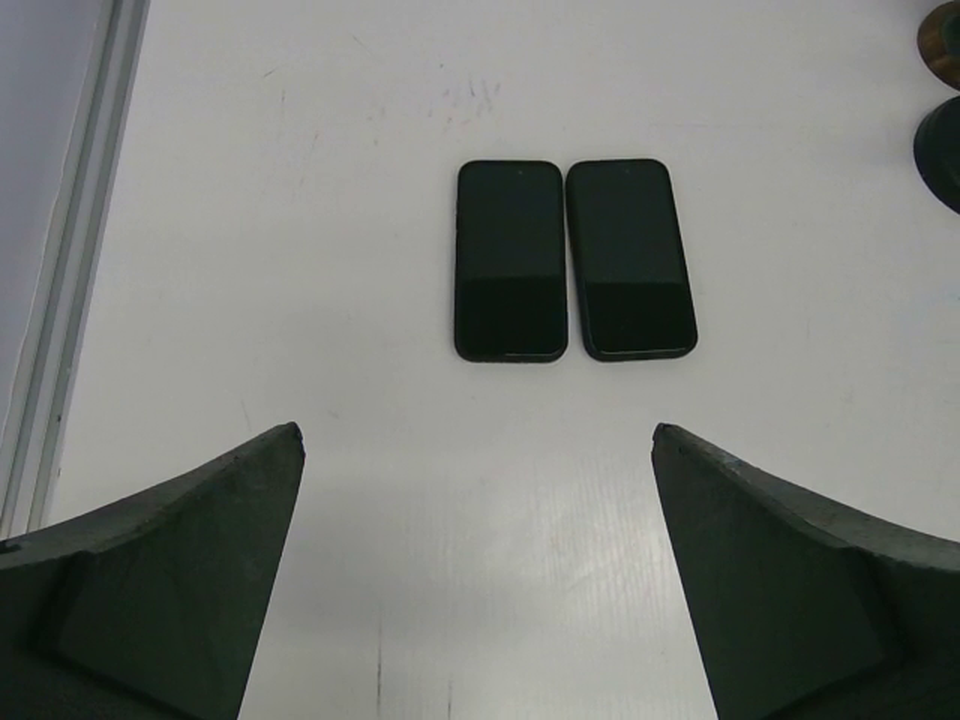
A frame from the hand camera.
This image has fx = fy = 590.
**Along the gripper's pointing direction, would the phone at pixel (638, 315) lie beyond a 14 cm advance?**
yes

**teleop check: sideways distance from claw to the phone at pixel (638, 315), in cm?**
right: 10.5

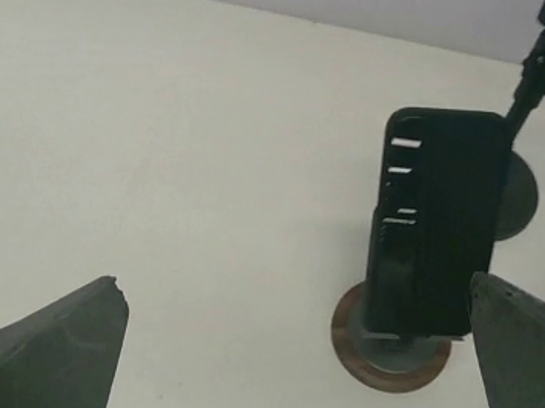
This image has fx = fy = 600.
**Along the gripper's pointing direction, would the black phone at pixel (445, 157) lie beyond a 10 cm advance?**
yes

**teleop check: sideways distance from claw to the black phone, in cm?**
right: 8.6

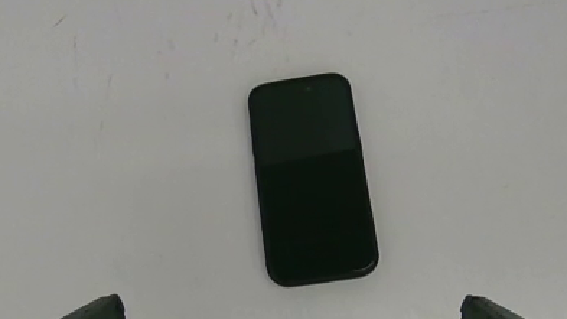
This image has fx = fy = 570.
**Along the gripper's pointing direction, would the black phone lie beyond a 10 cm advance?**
yes

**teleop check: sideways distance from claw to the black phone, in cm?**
right: 1.1

